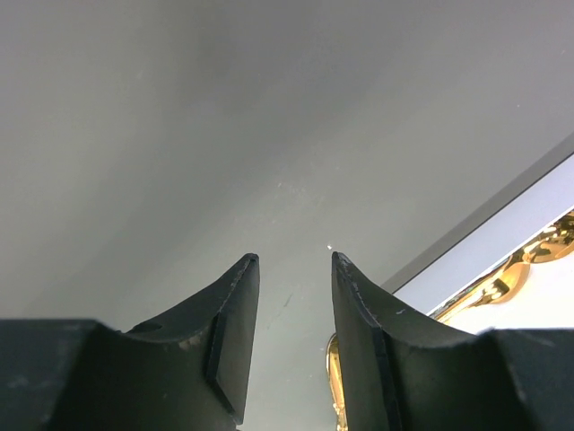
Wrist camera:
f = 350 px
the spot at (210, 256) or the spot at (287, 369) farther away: The spot at (287, 369)
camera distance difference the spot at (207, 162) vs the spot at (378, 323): 14.7 centimeters
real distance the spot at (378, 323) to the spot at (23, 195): 23.1 centimeters
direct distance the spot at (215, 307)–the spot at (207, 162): 15.0 centimeters
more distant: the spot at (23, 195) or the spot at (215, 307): The spot at (23, 195)
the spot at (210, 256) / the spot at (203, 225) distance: 2.7 centimeters
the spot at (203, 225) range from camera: 24.5 centimeters
